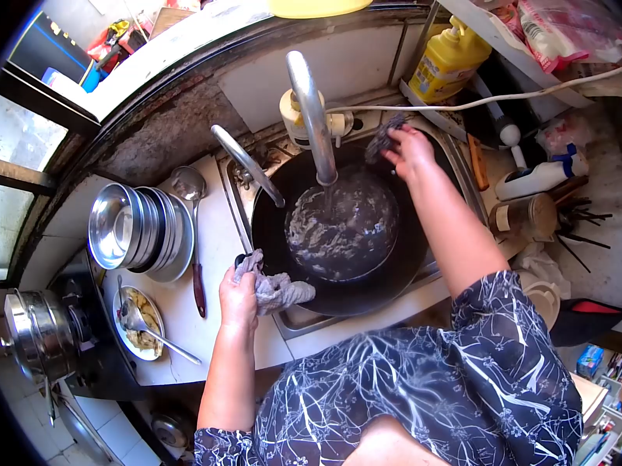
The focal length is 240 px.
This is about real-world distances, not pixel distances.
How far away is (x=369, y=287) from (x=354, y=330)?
0.10m

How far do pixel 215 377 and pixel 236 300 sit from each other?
0.13m

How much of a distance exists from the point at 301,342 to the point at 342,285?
0.506 ft

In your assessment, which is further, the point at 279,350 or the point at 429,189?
the point at 279,350

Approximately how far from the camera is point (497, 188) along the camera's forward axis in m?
0.43

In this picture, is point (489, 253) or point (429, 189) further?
point (429, 189)

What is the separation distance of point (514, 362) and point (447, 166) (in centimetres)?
47.0

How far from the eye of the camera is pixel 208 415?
25.7cm

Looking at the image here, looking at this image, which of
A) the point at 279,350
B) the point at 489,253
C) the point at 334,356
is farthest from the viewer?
the point at 279,350

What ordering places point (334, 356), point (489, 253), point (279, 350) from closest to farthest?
point (489, 253), point (334, 356), point (279, 350)

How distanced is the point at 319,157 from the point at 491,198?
482mm

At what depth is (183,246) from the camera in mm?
451

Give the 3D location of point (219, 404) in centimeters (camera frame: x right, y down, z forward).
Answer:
(-13.9, 24.9, 26.2)

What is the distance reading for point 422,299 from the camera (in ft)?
1.44

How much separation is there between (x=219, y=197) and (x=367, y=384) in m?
0.45

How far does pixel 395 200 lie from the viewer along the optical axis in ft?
1.67

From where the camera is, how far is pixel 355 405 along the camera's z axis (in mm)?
206

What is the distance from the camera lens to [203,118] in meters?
0.38

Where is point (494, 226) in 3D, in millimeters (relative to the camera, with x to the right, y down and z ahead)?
(410, -13, 423)

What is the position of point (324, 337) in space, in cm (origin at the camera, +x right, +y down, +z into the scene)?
(2.6, 21.9, 46.4)

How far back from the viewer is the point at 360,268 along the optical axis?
20.30 inches

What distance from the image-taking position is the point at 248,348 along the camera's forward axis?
32.6 cm
